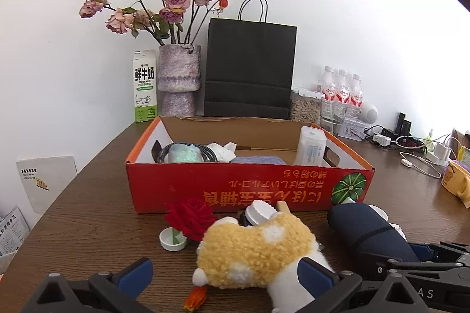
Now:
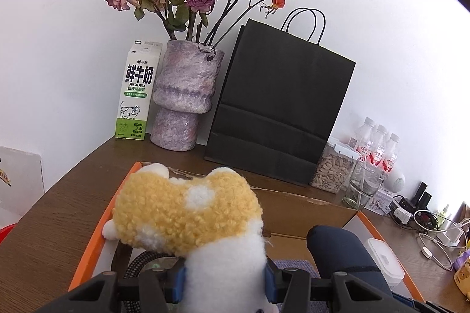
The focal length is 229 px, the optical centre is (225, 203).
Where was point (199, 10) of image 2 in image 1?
[175, 22]
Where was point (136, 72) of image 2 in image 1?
[142, 73]
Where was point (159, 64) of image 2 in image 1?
[156, 64]
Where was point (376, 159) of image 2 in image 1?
[343, 97]
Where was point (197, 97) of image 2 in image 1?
[189, 80]
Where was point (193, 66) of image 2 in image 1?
[180, 60]
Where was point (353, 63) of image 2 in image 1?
[295, 27]
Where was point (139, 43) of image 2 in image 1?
[139, 53]
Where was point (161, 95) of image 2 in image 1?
[163, 84]
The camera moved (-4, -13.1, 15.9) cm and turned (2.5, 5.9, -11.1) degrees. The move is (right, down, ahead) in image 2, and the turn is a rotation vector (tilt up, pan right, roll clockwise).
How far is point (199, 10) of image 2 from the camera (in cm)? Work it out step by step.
Match in image 1: (175, 22)
Lens distortion: too large to triangulate
Depth by eye: about 28.8 cm
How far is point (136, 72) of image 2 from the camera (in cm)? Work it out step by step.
Match in image 1: (142, 73)
Lens distortion: too large to triangulate
Depth by eye: about 39.9 cm
